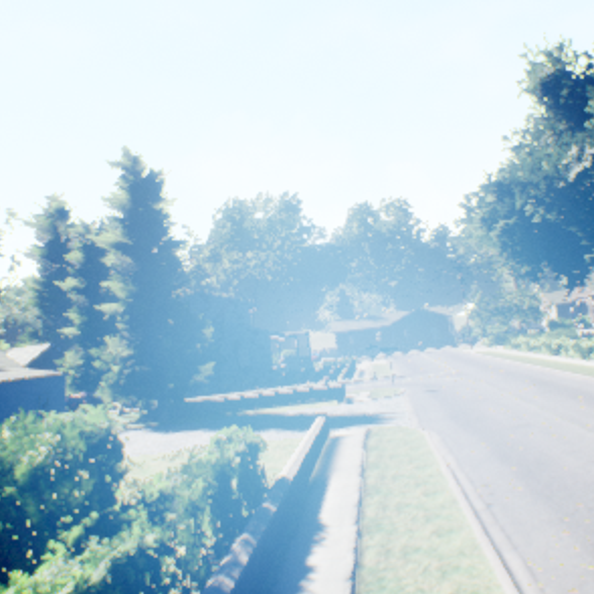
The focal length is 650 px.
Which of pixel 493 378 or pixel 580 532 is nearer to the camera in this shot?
pixel 580 532

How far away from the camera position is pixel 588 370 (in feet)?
114

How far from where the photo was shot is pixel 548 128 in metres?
46.9

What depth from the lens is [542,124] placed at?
156ft

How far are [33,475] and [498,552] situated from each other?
22.5 feet

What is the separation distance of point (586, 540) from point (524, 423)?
11683 mm

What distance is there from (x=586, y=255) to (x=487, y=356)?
60.9 ft

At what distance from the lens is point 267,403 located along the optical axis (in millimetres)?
38470

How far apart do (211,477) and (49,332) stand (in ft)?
246

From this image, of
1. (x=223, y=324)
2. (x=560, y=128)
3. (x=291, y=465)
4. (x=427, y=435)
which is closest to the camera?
(x=291, y=465)

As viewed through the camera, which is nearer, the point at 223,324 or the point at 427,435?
the point at 427,435

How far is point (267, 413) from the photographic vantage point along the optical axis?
35207 millimetres

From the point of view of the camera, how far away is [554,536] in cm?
1057

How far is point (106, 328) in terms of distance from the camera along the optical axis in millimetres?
54771

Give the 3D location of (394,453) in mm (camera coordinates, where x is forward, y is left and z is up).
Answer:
(18657, -2805, -4367)

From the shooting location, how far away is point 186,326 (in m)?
38.1

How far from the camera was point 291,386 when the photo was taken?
51.9 metres

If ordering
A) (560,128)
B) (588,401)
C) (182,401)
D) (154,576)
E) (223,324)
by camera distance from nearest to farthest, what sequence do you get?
(154,576) < (588,401) < (182,401) < (560,128) < (223,324)

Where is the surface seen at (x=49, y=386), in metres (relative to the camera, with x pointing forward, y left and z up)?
(34.69, 12.93, -4.60)

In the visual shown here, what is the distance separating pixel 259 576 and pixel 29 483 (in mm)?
3587

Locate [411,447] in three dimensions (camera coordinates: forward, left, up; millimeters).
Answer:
(19255, -3371, -4336)

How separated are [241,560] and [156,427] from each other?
90.0ft

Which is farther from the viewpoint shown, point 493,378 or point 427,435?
point 493,378
